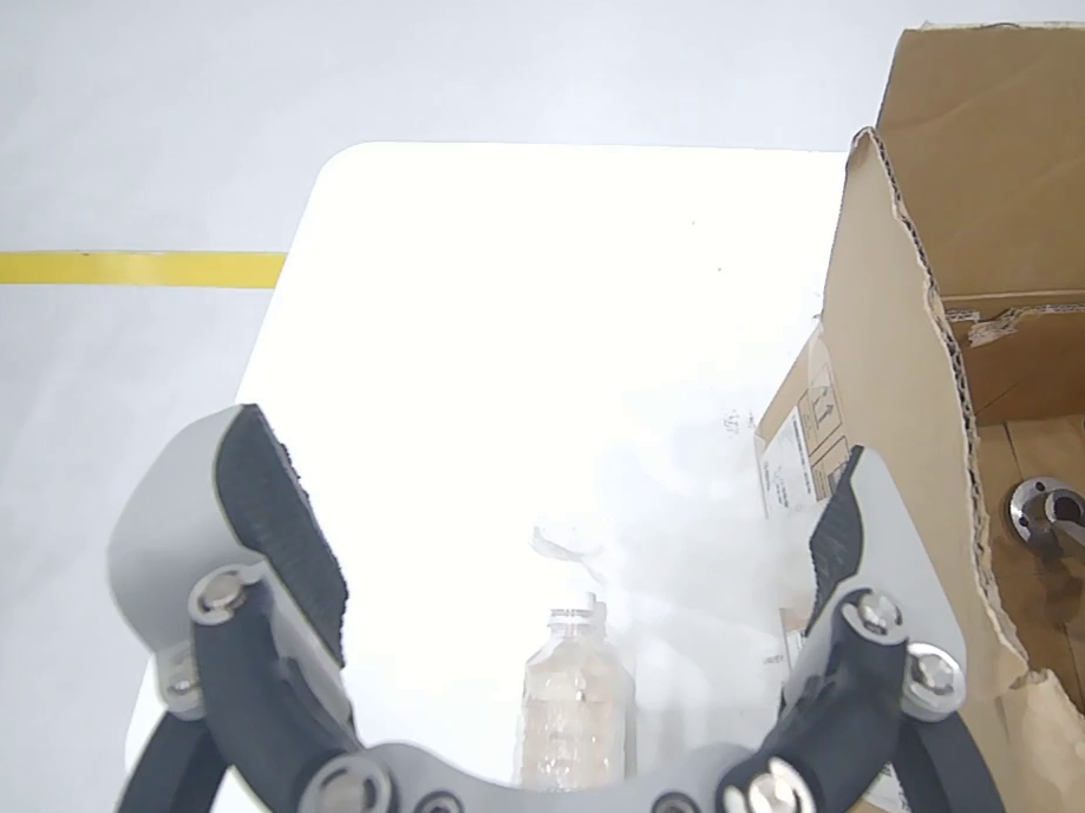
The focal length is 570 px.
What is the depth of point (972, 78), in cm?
20.6
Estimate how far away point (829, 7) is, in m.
1.529
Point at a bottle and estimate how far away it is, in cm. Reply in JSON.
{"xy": [569, 703], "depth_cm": 32.7}
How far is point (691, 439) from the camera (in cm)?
41.9
